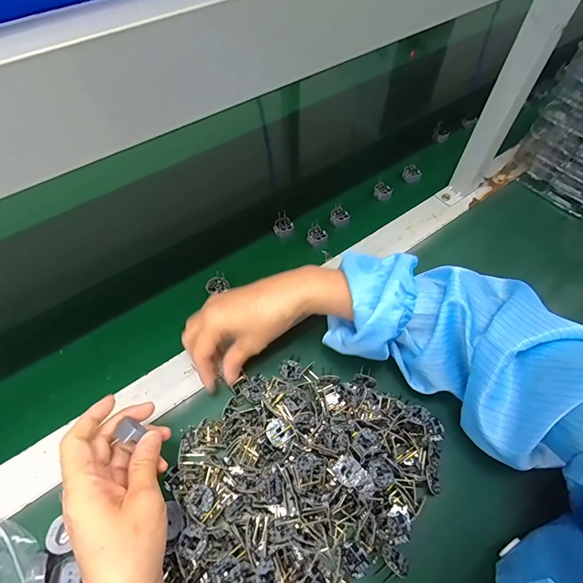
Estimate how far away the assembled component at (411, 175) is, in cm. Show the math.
Edges: (401, 174), (422, 174)
Physical size ≈ 3.3 cm
Apparent size = 422 - 401 = 21 px
Focal length ≈ 360 px
Distance = focal length * physical size / apparent size = 360 * 3.3 / 21 = 56.6 cm
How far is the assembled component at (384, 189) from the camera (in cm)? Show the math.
Edges: (374, 186), (390, 197)
Physical size ≈ 3.0 cm
Apparent size = sqrt((390 - 374)^2 + (197 - 186)^2) = 19 px
Distance = focal length * physical size / apparent size = 360 * 3.0 / 19 = 56.8 cm
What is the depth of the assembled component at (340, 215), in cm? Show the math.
Edges: (331, 210), (347, 224)
Physical size ≈ 3.1 cm
Apparent size = sqrt((347 - 331)^2 + (224 - 210)^2) = 21 px
Distance = focal length * physical size / apparent size = 360 * 3.1 / 21 = 53.1 cm
